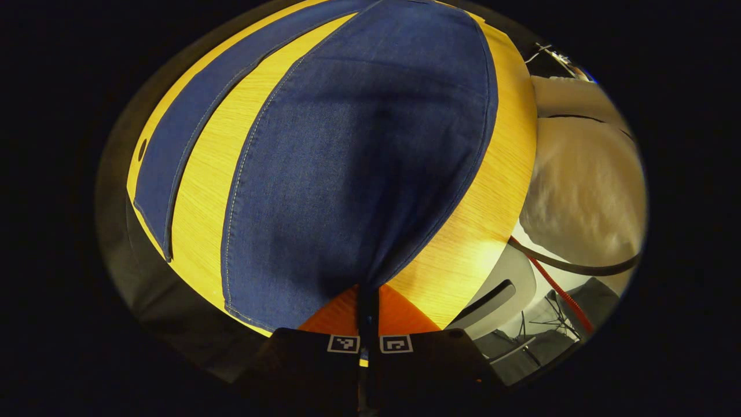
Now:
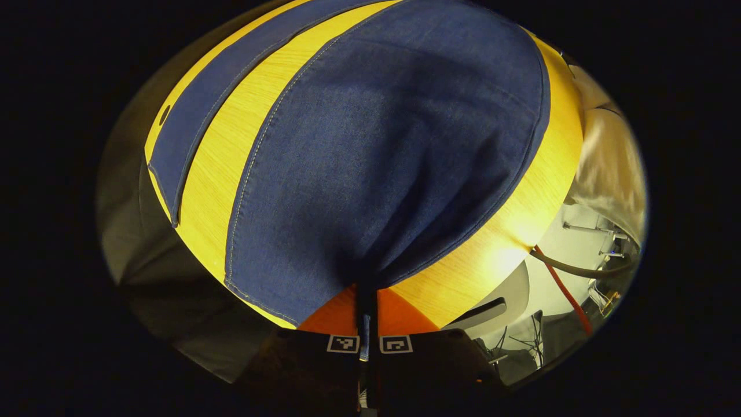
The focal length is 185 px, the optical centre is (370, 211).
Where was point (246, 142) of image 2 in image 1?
[229, 164]
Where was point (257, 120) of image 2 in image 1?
[237, 142]
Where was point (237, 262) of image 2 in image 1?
[234, 285]
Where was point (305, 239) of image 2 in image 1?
[299, 248]
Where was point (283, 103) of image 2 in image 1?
[260, 123]
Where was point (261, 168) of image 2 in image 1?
[247, 186]
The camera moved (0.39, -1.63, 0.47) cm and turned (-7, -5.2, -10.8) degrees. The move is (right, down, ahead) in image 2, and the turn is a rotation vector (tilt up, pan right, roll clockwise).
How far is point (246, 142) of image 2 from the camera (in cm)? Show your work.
Match in image 1: (229, 164)
Lens distortion: too large to triangulate
Depth by eye ≈ 11.3 cm
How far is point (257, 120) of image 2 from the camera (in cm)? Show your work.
Match in image 1: (237, 142)
Lens distortion: too large to triangulate
Depth by eye ≈ 10.7 cm
